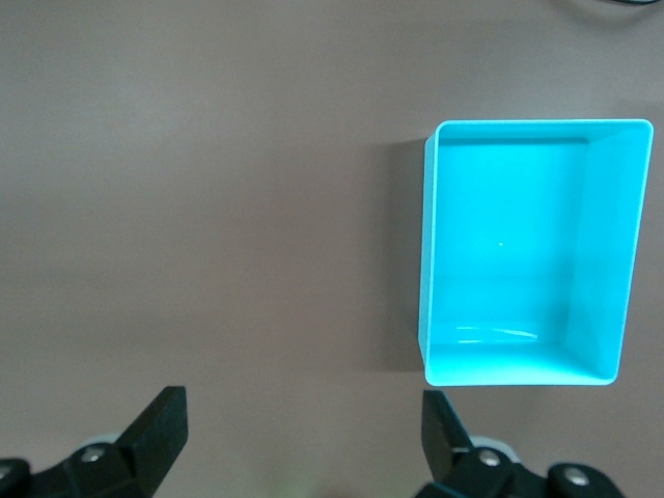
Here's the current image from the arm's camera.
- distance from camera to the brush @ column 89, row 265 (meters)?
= not visible
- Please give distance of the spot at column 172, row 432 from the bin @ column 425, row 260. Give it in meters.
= 0.431
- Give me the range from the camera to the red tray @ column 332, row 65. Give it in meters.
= red tray not visible
